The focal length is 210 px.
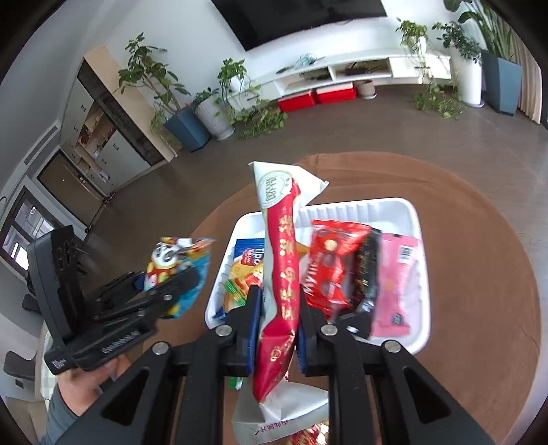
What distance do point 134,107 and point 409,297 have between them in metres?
3.23

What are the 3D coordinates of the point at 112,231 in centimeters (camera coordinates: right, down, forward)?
(-237.1, -8.1, 240.0)

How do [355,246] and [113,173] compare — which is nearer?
[355,246]

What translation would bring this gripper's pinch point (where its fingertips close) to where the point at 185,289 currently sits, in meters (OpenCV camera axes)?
(-0.073, 0.005, 0.026)

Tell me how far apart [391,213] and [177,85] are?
2.49 meters

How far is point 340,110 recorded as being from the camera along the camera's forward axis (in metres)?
1.46

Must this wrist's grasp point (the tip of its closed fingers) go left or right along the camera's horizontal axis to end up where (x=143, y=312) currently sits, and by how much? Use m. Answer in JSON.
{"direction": "left", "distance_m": 0.090}

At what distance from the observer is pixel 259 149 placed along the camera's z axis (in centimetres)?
160.3

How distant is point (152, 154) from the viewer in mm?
2605

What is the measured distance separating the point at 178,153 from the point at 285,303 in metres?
3.19

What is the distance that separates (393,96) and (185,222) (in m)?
2.05

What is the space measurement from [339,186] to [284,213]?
0.880ft

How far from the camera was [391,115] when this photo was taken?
3.834 feet

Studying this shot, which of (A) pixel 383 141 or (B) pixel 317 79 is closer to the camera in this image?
(A) pixel 383 141

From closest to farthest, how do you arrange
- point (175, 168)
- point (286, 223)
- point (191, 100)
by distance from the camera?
point (286, 223), point (191, 100), point (175, 168)

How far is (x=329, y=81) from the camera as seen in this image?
1375mm

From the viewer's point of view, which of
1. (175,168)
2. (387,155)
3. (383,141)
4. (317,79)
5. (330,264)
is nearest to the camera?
(330,264)

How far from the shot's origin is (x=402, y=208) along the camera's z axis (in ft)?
0.79

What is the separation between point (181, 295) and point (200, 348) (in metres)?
0.10

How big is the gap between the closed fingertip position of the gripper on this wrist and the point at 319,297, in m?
0.09

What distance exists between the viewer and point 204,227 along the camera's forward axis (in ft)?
1.45

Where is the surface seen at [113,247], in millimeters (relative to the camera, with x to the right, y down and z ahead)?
(-2072, 131, 2103)

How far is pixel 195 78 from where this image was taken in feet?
5.52

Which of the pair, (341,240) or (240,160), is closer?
(341,240)

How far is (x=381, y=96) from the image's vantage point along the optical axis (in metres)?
1.36

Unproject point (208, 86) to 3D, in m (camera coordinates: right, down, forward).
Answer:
(-0.722, -1.645, 1.767)

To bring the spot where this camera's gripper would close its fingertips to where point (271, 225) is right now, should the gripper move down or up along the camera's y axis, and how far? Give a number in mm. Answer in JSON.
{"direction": "up", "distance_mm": 42}
